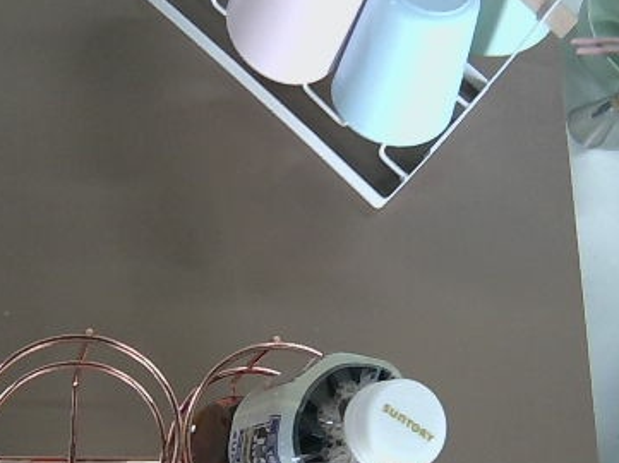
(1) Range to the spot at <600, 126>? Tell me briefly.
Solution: 73.0 centimeters or so.
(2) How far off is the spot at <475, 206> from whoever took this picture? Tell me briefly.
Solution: Looks like 58.6 centimeters.
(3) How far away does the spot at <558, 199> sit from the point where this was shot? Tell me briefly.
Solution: 60.3 centimeters.
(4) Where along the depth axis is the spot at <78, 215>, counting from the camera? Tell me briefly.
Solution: It's about 51.5 centimeters away.
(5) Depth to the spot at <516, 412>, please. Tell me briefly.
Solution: Its depth is about 54.1 centimeters.
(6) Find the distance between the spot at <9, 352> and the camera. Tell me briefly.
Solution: I'd estimate 47.7 centimeters.
